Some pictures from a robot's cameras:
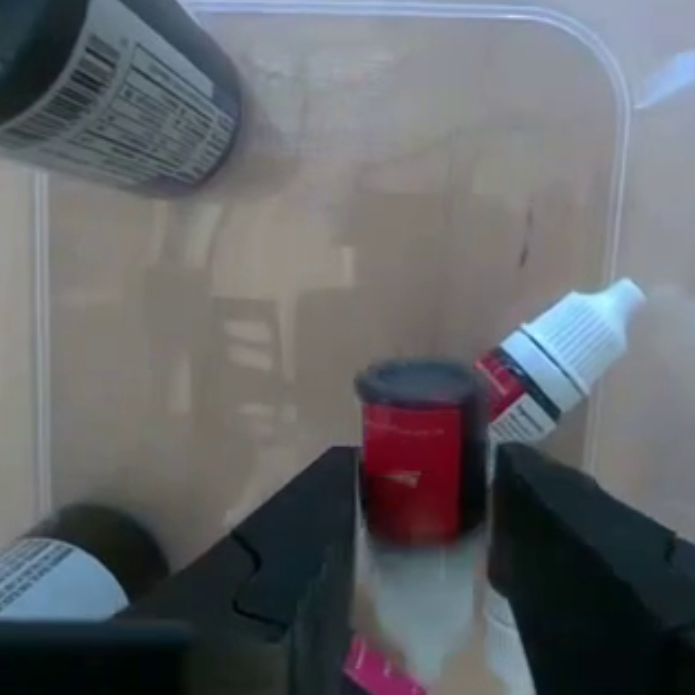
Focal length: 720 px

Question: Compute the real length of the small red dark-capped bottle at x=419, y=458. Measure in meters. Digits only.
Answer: 0.026

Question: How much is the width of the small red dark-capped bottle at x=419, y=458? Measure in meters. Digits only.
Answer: 0.018

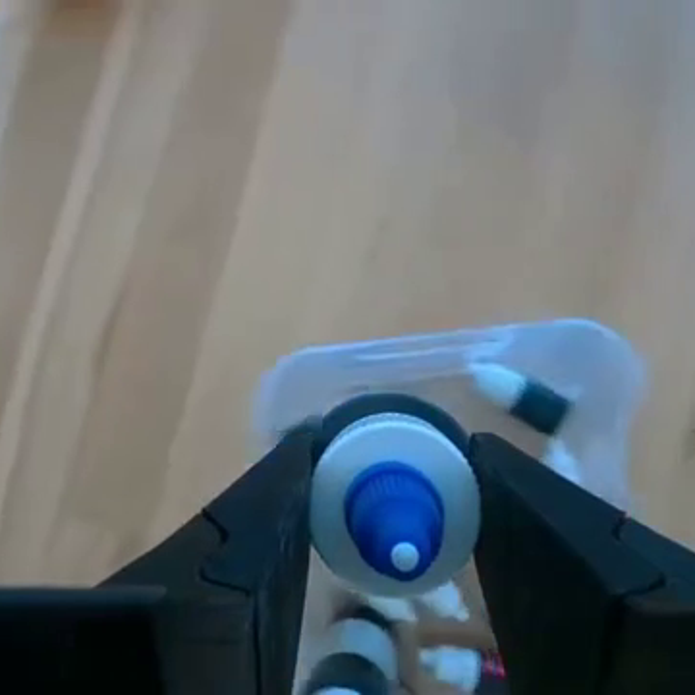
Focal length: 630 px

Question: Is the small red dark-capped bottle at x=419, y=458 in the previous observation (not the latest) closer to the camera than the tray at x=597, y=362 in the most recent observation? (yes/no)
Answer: Yes

